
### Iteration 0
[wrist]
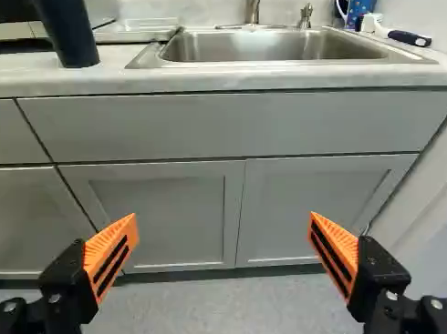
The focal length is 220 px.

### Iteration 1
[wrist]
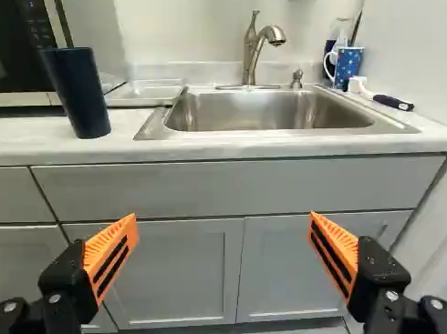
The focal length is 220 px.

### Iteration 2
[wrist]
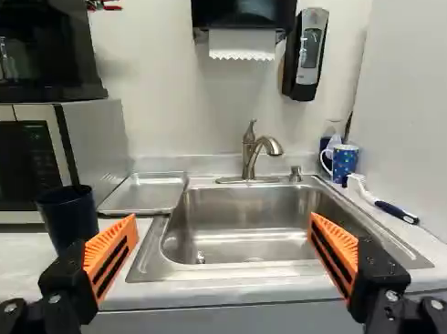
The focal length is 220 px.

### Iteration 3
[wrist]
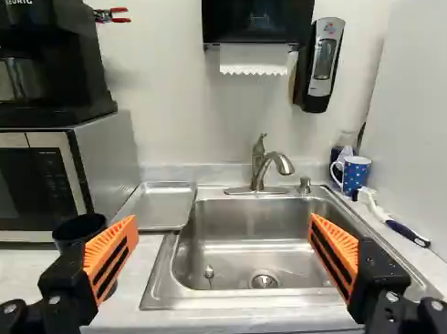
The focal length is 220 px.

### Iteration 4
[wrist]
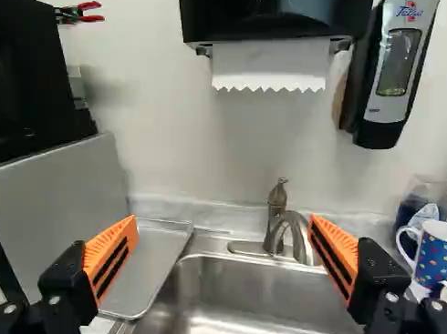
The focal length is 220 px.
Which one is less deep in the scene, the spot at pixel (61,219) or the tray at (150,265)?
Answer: The spot at pixel (61,219)
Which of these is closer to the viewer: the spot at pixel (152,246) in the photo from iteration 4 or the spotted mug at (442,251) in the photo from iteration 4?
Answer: The spotted mug at (442,251) in the photo from iteration 4
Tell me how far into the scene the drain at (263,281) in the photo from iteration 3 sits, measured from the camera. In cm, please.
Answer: Roughly 73.9 cm
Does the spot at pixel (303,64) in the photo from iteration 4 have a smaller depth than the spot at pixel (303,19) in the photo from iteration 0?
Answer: Yes
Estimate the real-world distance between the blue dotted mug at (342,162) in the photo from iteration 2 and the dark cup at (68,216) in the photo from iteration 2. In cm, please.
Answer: Roughly 85.4 cm
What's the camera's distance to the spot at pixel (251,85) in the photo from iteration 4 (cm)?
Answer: Roughly 40.1 cm
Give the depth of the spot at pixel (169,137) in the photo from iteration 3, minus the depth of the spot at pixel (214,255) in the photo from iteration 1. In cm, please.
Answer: 30.0 cm
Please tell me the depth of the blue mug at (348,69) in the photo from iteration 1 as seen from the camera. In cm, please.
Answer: Roughly 81.0 cm
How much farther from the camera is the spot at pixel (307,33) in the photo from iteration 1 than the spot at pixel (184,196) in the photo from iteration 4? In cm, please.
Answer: 16.2 cm
